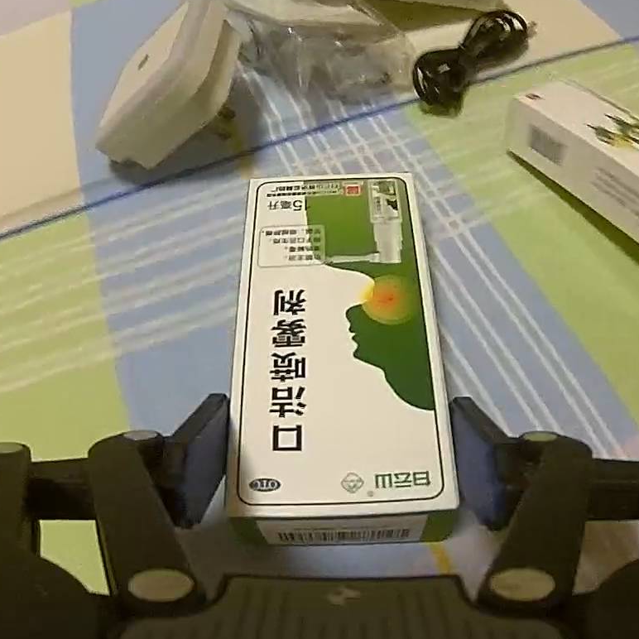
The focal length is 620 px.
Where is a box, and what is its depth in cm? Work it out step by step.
Location: (343, 343)
Opposite edges: (232, 363), (441, 356)
Apparent span = √((441 - 232)² + (363 - 356)²) = 209 px
Real span ≈ 5.4 cm
Distance = focal length × real span / apparent span = 620 × 5.4 / 209 = 16.0 cm
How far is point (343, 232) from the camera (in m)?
0.184
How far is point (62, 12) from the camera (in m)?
0.335
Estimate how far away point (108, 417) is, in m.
0.186
